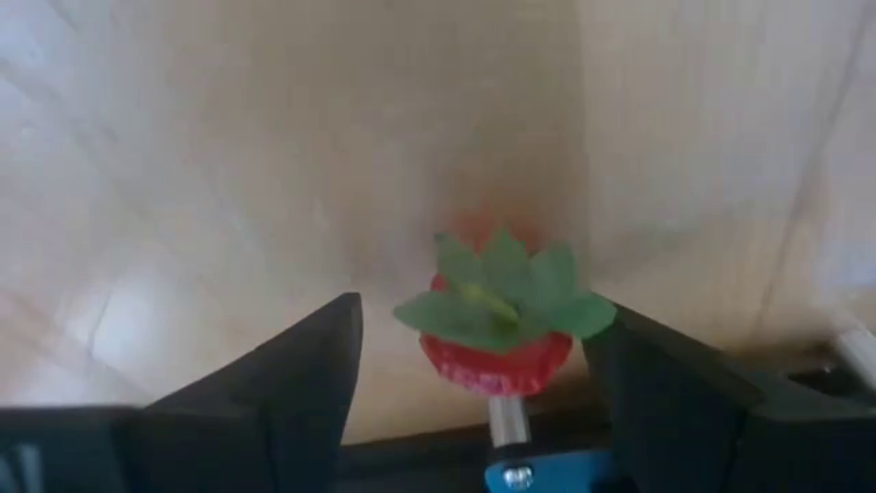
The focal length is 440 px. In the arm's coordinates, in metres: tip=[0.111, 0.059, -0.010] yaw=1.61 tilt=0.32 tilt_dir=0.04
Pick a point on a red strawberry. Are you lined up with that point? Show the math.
Red strawberry: at (493, 329)
Spot straight below the gripper: (480, 321)
Offset right in the image ≈ 0.001 m
Offset up in the image ≈ 0.011 m
Image right, in the arm's axes = (cos(yaw), sin(yaw)) = (cos(1.61), sin(1.61)) = (-0.039, 0.999)
Image up, in the arm's axes = (-sin(yaw), cos(yaw)) = (-0.999, -0.039)
Move = offset right × image right + offset up × image up = 0.001 × (-0.039, 0.999) + 0.011 × (-0.999, -0.039) = (-0.011, 0.001) m
Target = tip + move = (0.111, 0.059) + (-0.011, 0.001) = (0.100, 0.060) m
Distance to move = √((-0.011)² + 0.001²) = 0.011 m
Lined up (within 0.02 m)? 0.011 < 0.02, so yes
